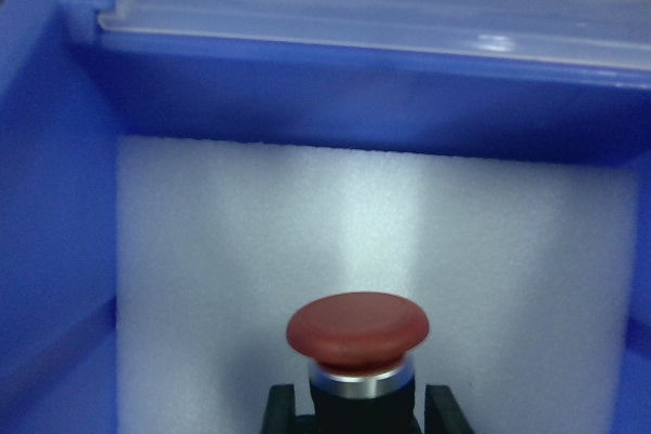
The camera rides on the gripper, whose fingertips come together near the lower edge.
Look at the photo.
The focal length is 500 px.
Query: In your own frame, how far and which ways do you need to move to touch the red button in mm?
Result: 2 to the left / 33 up / 18 back
